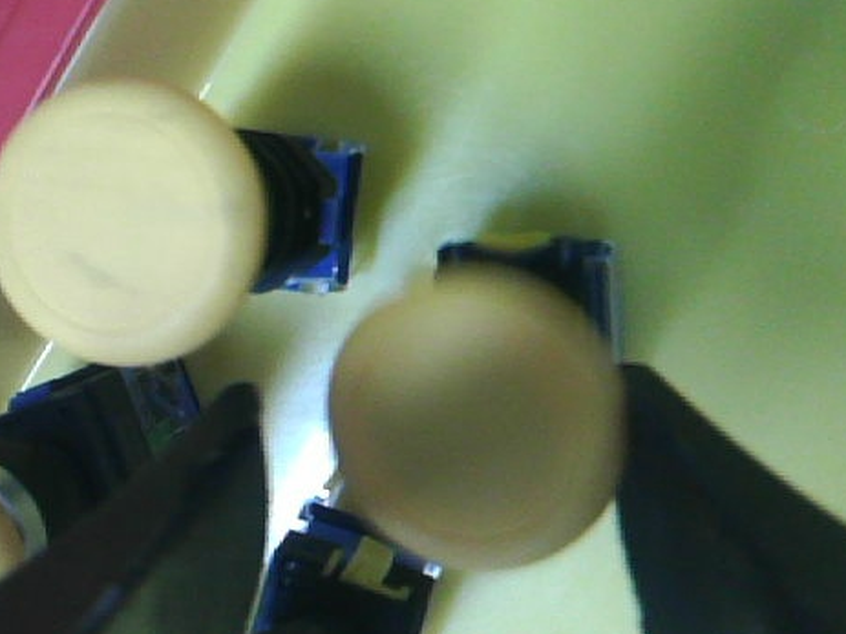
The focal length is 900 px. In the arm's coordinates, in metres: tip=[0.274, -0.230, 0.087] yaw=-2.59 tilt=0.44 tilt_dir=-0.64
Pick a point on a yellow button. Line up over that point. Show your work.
Yellow button: pixel (474, 417)
Going straight down, the gripper lands at: (450, 446)
Gap right in the picture ≈ 0.004 m
Gap up in the picture ≈ 0.006 m
Picture right, in the arm's axes = (cos(yaw), sin(yaw)) = (cos(-2.59), sin(-2.59)) = (-0.852, -0.524)
Picture up, in the arm's axes = (-sin(yaw), cos(yaw)) = (0.524, -0.852)
Move = gap right · picture right + gap up · picture up = 0.004 · (-0.852, -0.524) + 0.006 · (0.524, -0.852) = (0.000, -0.007) m
Goal = tip + move = (0.274, -0.230) + (0.000, -0.007) = (0.274, -0.237) m
Distance to move = √(0.000² + (-0.007)²) = 0.007 m
Already lined up (within 0.02 m)? 0.007 < 0.02, so yes
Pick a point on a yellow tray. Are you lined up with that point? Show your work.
Yellow tray: pixel (764, 21)
Going straight down, the gripper lands at: (450, 446)
Gap right in the picture ≈ 0.053 m
Gap up in the picture ≈ 0.069 m
Picture right, in the arm's axes = (cos(yaw), sin(yaw)) = (cos(-2.59), sin(-2.59)) = (-0.852, -0.524)
Picture up, in the arm's axes = (-sin(yaw), cos(yaw)) = (0.524, -0.852)
Move = gap right · picture right + gap up · picture up = 0.053 · (-0.852, -0.524) + 0.069 · (0.524, -0.852) = (-0.009, -0.087) m
Goal = tip + move = (0.274, -0.230) + (-0.009, -0.087) = (0.265, -0.317) m
Distance to move = √((-0.009)² + (-0.087)²) = 0.087 m
Lined up (within 0.02 m)? 0.087 ≥ 0.02, so no
